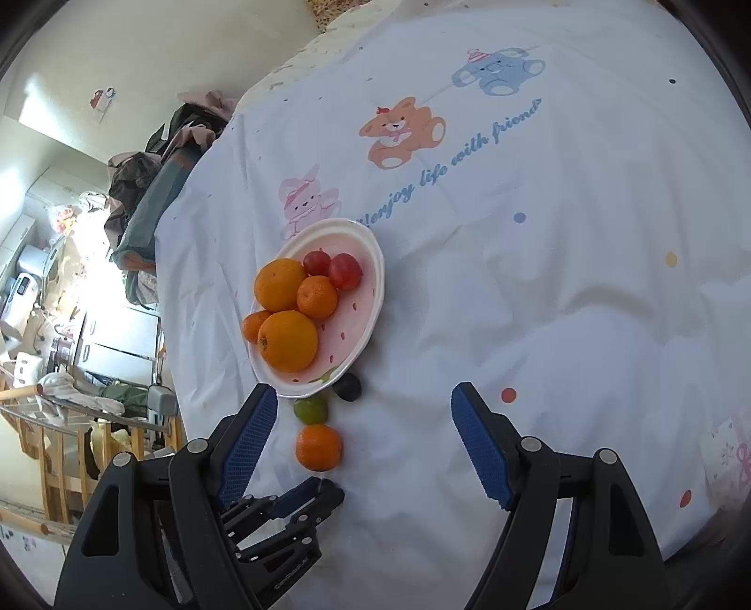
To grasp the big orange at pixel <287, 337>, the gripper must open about 2.4 inches.
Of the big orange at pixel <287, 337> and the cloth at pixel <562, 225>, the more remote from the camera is the big orange.
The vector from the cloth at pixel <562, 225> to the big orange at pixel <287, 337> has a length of 10.0 inches.
